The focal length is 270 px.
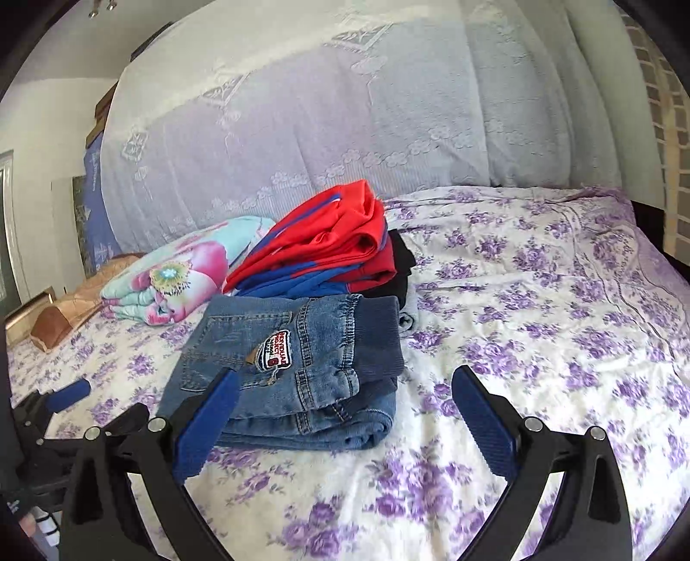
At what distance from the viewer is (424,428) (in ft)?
0.667

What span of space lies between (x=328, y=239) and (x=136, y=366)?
1.235ft

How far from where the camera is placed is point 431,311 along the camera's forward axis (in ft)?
1.263

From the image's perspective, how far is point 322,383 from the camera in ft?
0.638

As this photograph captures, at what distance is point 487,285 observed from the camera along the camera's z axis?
1.375 ft

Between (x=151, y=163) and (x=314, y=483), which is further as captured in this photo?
(x=151, y=163)

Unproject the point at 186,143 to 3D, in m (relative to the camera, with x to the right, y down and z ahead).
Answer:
(-0.534, -0.503, 0.661)

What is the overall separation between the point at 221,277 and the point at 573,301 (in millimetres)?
664

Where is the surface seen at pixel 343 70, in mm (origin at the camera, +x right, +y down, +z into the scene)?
(-8, -590, 518)

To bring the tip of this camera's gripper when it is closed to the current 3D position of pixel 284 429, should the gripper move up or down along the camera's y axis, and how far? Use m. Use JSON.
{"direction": "down", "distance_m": 0.070}

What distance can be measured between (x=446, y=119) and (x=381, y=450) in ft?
2.100

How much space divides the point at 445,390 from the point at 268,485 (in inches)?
7.36

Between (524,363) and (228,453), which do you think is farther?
(524,363)

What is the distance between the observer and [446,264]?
0.501 m

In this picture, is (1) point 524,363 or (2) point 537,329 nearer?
(1) point 524,363

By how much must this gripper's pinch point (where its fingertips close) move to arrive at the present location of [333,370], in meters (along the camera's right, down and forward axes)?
(-0.012, 0.023, 0.073)

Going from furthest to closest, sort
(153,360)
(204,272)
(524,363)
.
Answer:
(204,272) > (153,360) > (524,363)

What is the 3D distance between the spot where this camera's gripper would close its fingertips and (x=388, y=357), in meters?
0.089

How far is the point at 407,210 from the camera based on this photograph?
22.84 inches

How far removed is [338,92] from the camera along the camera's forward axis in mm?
548

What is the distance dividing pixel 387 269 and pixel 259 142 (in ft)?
2.003

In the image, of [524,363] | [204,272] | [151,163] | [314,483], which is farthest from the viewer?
[151,163]

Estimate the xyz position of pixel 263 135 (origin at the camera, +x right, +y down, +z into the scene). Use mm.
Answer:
(-239, -455, 636)

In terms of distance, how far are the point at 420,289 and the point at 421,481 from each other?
342 millimetres

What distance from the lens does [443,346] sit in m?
0.306

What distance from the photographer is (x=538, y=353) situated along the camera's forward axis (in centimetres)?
24.8

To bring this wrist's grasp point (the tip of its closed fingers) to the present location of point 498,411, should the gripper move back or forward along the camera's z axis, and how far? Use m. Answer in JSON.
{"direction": "back", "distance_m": 0.055}
